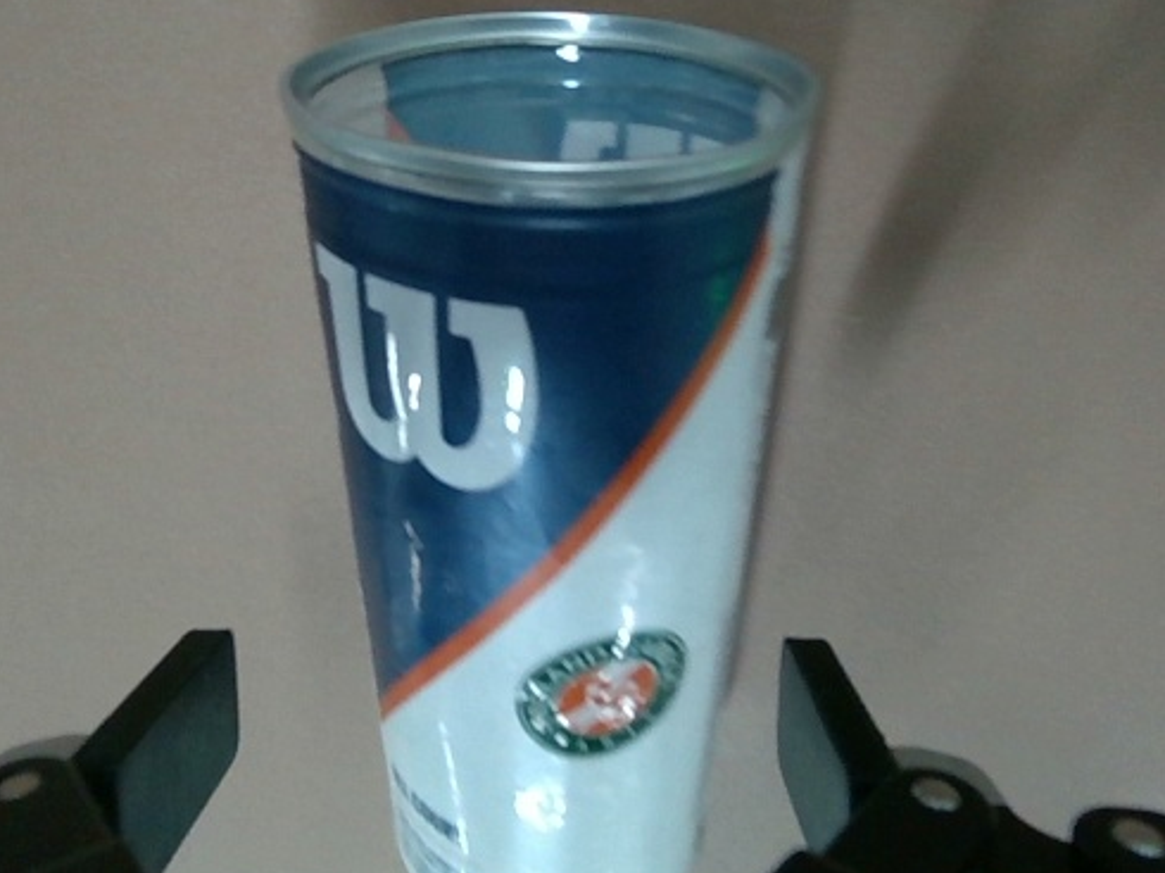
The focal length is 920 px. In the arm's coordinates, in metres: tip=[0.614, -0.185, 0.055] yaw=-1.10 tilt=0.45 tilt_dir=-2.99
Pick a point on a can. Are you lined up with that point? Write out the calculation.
Can: pixel (552, 198)
Where the gripper would land: (510, 689)
Offset right in the picture ≈ 0.011 m
Offset up in the picture ≈ 0.097 m
Picture right, in the arm's axes = (cos(yaw), sin(yaw)) = (cos(-1.10), sin(-1.10)) = (0.454, -0.891)
Picture up, in the arm's axes = (-sin(yaw), cos(yaw)) = (0.891, 0.454)
Move = offset right * picture right + offset up * picture up = 0.011 * (0.454, -0.891) + 0.097 * (0.891, 0.454) = (0.091, 0.034) m
Goal = tip + move = (0.614, -0.185) + (0.091, 0.034) = (0.705, -0.151) m
Distance to move = sqrt(0.091^2 + 0.034^2) = 0.097 m
Lined up (within 0.02 m)? 0.097 >= 0.02, so no
